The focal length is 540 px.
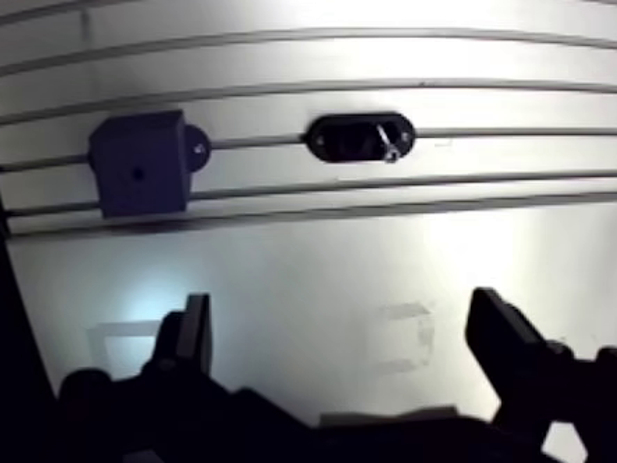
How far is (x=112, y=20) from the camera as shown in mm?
436

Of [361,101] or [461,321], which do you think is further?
[461,321]

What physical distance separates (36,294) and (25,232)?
0.072 meters

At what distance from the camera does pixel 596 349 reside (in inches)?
25.80

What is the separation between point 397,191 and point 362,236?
2.28 inches

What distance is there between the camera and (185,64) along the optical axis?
46.3 cm

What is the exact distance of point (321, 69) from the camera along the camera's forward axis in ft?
1.576

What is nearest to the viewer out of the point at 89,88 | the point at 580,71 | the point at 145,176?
the point at 145,176

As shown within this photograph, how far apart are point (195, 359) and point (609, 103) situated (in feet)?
1.874

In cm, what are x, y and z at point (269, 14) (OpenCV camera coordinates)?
(-3.2, -19.6, 45.4)

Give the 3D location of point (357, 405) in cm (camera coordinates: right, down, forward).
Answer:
(6.3, 21.4, 64.0)

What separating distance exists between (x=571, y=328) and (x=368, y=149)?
376 millimetres

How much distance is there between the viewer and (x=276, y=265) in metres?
0.548

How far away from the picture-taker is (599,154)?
54.9cm

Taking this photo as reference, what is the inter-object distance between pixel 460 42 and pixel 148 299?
1.354 feet

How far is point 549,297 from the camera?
0.607 m

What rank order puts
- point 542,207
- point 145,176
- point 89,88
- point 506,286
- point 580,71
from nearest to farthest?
point 145,176
point 89,88
point 580,71
point 542,207
point 506,286

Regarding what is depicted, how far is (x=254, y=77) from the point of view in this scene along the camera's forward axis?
47.6 centimetres

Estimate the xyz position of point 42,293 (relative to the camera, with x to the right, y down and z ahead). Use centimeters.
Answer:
(-28.7, 6.7, 52.7)

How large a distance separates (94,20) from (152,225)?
21.1 cm

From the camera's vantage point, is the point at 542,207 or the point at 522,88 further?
the point at 542,207

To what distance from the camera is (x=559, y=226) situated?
566 millimetres

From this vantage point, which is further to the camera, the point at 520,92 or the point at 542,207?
the point at 542,207
